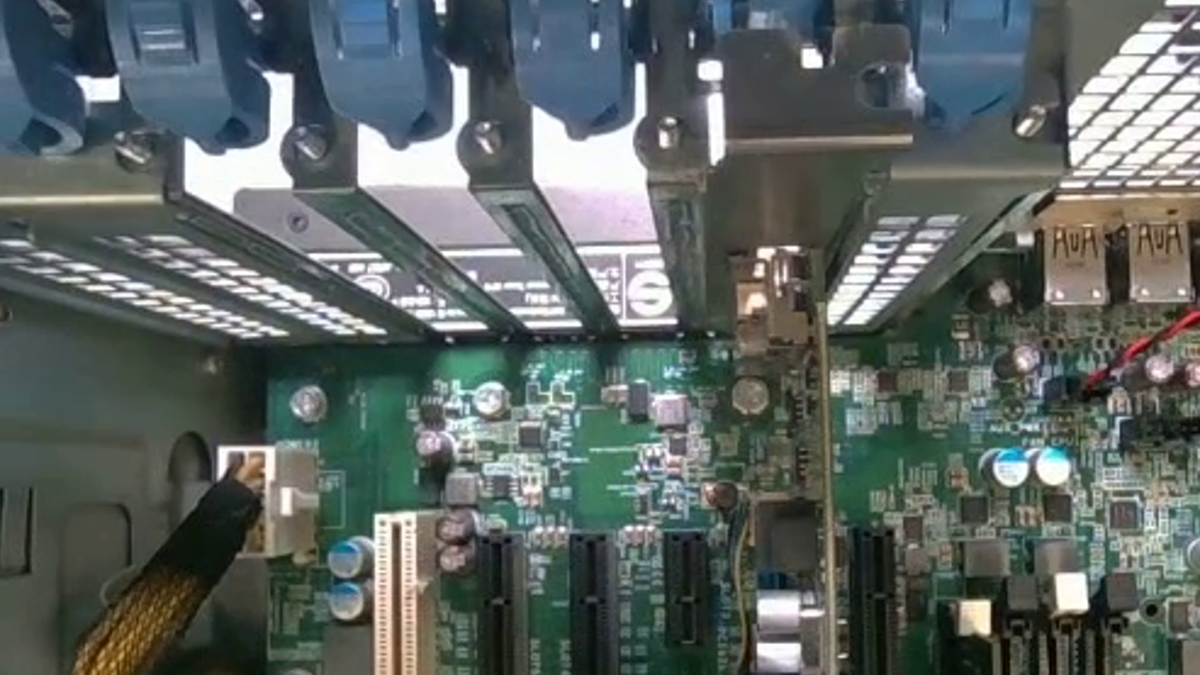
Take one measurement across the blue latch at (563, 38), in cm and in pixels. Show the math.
True size ≈ 1.1 cm
Edge pixels: (512, 44), (625, 32)
Apparent size = √((625 - 512)² + (44 - 32)²) = 114 px
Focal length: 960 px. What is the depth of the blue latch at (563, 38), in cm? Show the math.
Distance from the camera = focal length × true size / apparent size = 960 × 1.1 / 114 = 9.3 cm
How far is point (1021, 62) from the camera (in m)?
0.096
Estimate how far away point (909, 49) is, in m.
0.099
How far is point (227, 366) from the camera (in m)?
0.214
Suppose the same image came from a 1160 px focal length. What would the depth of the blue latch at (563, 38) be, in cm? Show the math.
Distance from the camera = focal length × true size / apparent size = 1160 × 1.1 / 114 = 11.2 cm
